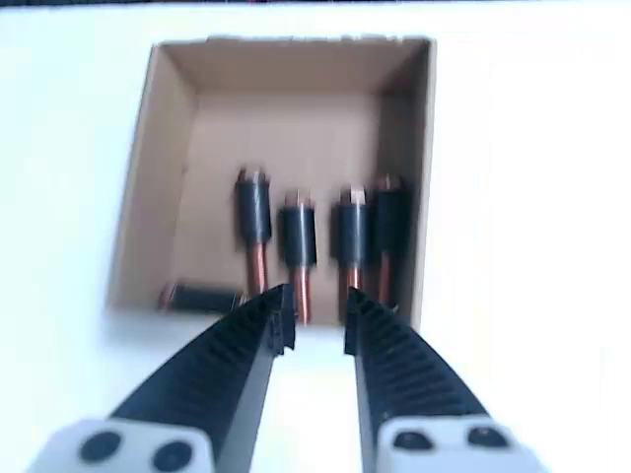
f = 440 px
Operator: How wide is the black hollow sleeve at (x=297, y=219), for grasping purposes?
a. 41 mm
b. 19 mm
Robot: b.
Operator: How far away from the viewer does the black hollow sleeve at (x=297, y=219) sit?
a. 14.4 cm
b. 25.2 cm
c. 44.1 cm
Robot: b.
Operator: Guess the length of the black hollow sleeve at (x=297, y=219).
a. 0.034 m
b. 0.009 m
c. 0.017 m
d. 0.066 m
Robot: a.
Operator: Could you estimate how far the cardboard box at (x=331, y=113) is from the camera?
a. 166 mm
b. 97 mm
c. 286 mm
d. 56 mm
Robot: c.
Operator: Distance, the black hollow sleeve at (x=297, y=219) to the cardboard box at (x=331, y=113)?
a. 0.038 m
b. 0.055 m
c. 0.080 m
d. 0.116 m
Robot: c.
